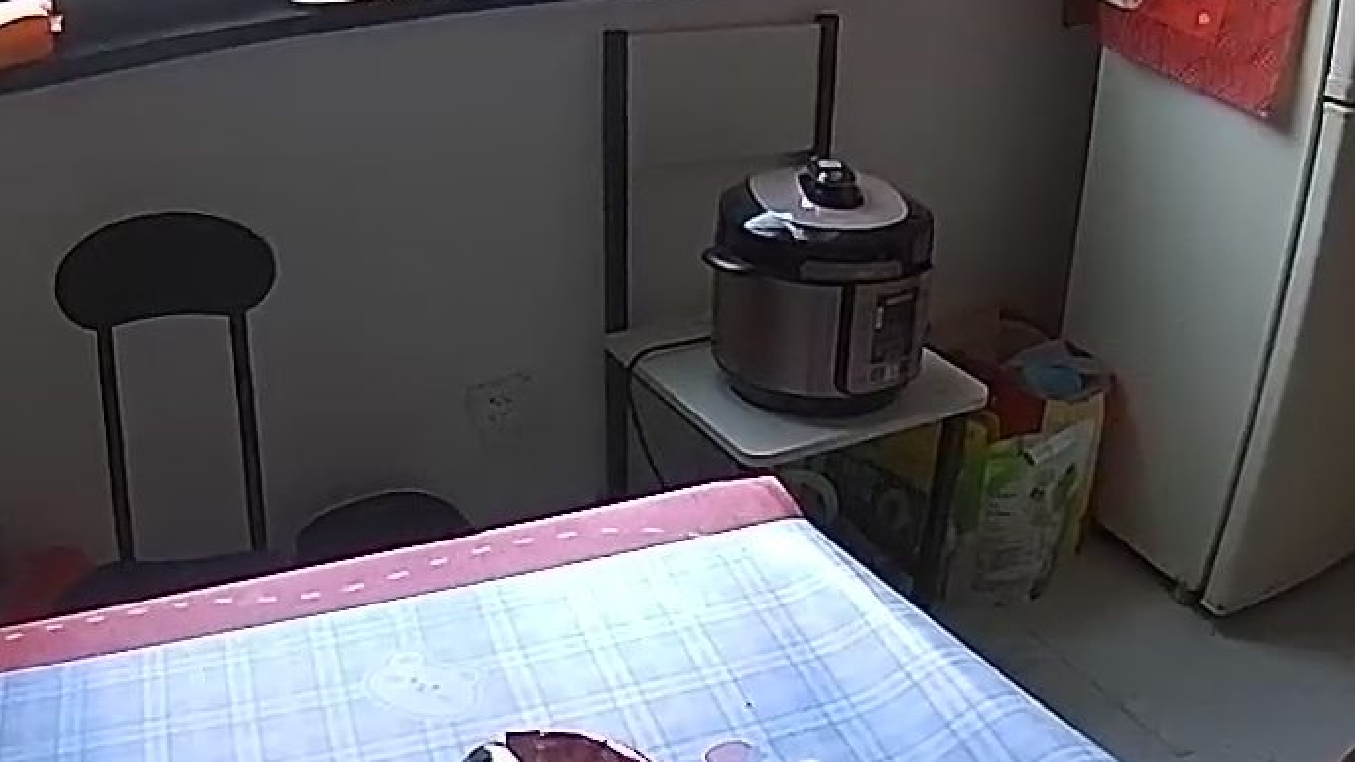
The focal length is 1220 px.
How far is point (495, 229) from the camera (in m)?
1.565
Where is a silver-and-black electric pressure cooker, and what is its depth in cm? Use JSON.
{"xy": [818, 254], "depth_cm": 136.9}
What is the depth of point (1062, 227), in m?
2.047
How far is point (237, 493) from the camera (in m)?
1.544
